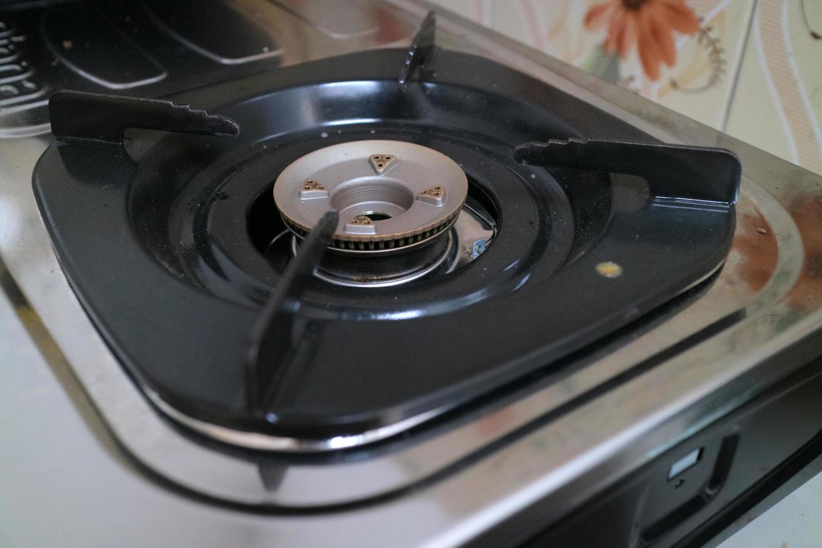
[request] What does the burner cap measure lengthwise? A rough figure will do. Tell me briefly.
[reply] I make the burner cap about 4 inches.
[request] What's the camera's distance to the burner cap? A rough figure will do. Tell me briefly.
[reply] Somewhere near 23 inches.
